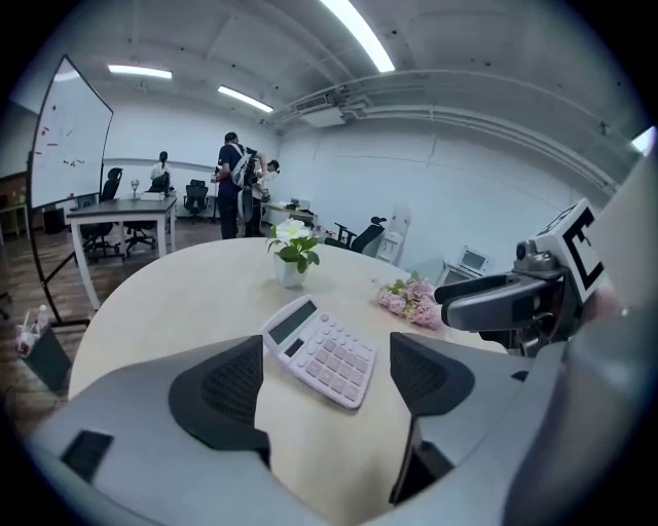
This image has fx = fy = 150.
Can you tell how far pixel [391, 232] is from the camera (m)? 2.42 m
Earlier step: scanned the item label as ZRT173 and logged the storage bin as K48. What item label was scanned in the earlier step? ZRT173
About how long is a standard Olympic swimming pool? A standard Olympic swimming pool is 50 metres long.
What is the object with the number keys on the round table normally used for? Doing arithmetic
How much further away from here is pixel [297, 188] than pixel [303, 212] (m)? 0.59 m
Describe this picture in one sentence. A robot gripper is held over a round, light-coloured table with a calculator, a potted white flower and some pink flowers on it, while people stand and sit in the room behind.
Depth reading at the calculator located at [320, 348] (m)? 0.20 m
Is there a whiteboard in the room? Yes, there is a whiteboard on the left side.
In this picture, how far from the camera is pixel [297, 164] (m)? 4.01 m
